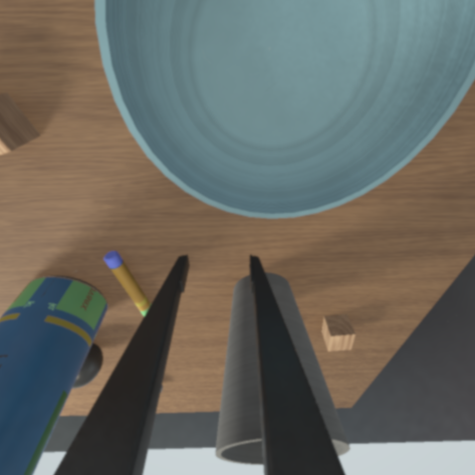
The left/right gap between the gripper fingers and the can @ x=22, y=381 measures 11 cm to the left.
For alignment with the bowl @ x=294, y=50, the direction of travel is right.
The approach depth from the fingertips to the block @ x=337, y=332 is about 2 cm.
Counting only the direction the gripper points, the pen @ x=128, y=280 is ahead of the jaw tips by 2 cm.
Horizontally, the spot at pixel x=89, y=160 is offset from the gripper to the left.
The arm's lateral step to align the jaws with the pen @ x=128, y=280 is 7 cm to the left.
